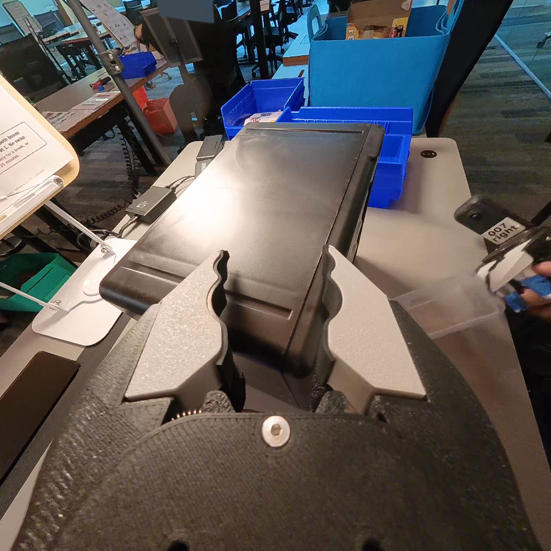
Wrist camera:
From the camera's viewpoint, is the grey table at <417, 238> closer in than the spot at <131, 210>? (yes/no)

Yes.

